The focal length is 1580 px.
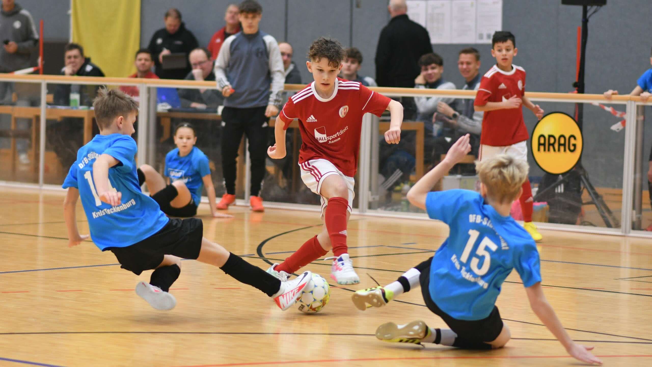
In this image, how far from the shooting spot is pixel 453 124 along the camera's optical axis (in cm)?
1545

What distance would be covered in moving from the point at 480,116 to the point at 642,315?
23.4 ft

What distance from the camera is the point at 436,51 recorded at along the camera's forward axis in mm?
23219

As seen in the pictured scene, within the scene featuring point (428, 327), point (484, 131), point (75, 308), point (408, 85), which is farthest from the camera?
point (408, 85)

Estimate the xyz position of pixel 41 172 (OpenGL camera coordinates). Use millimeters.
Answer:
(-3400, 136, -18906)

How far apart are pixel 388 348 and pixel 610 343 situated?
1.02 m

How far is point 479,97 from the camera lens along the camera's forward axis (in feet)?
43.6

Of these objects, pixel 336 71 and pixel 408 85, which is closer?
pixel 336 71

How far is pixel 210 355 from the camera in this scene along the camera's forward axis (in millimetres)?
6238

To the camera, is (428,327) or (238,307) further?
(238,307)

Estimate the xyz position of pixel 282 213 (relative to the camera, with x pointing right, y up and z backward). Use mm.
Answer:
(-453, -314, -16297)

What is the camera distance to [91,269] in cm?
997

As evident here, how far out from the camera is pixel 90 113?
18000mm

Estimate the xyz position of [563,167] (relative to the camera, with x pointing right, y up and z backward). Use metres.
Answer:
(2.21, 0.15, -14.70)

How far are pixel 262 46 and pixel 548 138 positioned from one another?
3.15 m

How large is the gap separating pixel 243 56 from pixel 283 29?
9278mm

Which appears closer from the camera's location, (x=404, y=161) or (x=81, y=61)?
(x=404, y=161)

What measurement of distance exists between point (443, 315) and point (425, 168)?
29.8ft

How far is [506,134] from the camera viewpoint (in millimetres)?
13414

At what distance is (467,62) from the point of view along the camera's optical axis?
55.2 feet

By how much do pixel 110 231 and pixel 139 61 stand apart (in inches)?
522

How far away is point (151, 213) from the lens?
7285mm

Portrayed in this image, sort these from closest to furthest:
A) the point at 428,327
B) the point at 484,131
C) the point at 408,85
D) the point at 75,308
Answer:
the point at 428,327 → the point at 75,308 → the point at 484,131 → the point at 408,85
